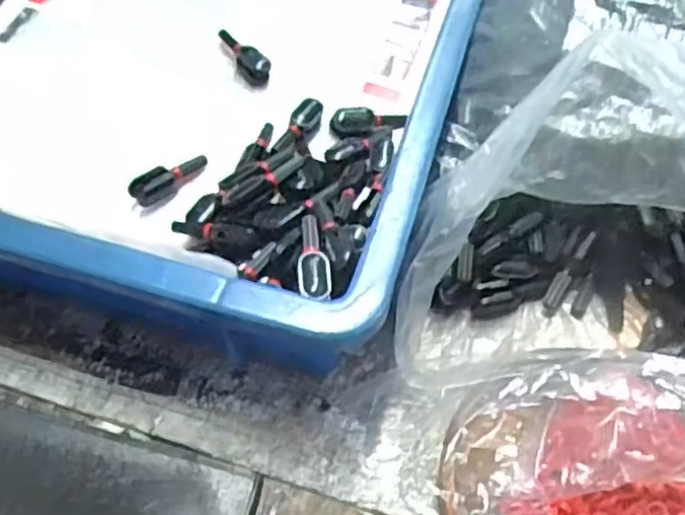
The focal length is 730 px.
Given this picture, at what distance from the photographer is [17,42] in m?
0.414

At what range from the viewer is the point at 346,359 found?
318 millimetres

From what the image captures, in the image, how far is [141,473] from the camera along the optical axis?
27.9 cm

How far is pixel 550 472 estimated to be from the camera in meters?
0.268

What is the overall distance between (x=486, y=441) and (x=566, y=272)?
0.320 feet

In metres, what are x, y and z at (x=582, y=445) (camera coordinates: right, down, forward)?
(0.090, 0.070, 0.271)

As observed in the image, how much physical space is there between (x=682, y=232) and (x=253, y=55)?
0.235m

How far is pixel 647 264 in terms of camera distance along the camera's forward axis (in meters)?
0.322

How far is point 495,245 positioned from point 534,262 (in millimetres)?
20

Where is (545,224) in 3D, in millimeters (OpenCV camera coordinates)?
(95, -15, 339)

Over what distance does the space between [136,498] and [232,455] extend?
0.040 m

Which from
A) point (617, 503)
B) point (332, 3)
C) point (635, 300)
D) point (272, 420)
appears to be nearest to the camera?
point (617, 503)

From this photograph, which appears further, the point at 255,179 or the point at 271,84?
the point at 271,84

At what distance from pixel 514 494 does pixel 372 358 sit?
8.5 cm

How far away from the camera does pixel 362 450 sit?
0.970 ft

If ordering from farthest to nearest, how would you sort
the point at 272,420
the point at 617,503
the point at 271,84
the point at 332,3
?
the point at 332,3, the point at 271,84, the point at 272,420, the point at 617,503

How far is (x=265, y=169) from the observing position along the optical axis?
0.341 m

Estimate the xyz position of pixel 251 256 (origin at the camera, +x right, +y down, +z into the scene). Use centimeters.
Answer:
(-4.0, 0.0, 32.1)

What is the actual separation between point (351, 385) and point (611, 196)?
5.38 inches

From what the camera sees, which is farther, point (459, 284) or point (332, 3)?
point (332, 3)

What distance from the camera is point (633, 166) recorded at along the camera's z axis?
33.2cm

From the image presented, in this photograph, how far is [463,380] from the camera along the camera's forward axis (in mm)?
299

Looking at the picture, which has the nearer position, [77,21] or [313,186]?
[313,186]
